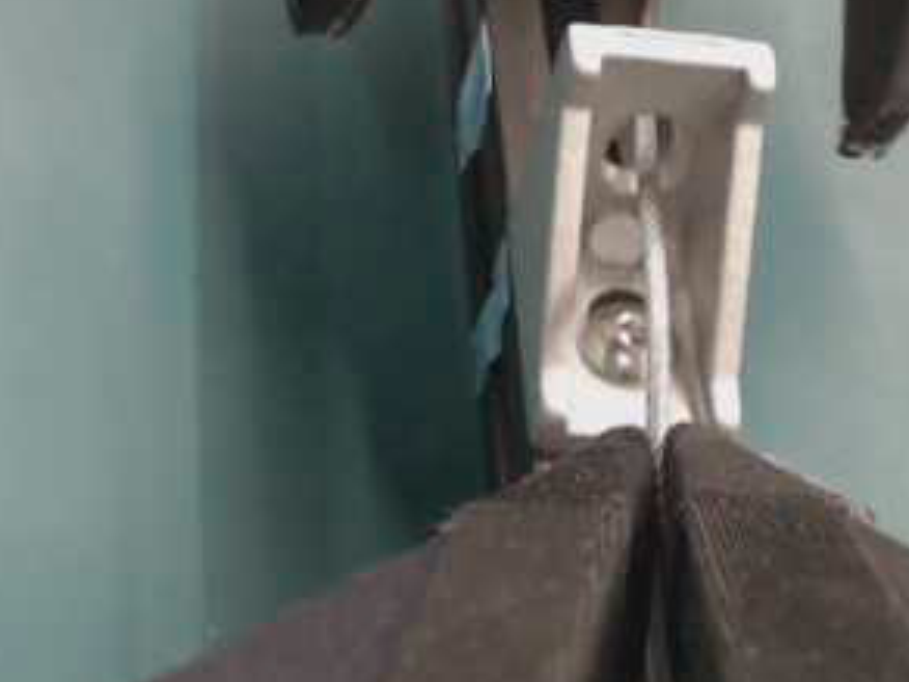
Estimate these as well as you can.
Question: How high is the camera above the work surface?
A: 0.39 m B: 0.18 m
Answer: B

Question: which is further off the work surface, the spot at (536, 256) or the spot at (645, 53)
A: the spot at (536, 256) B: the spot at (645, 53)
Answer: B

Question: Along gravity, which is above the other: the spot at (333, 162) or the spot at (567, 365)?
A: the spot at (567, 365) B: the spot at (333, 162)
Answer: A

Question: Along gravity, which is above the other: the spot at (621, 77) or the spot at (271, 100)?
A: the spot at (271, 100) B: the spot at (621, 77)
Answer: B

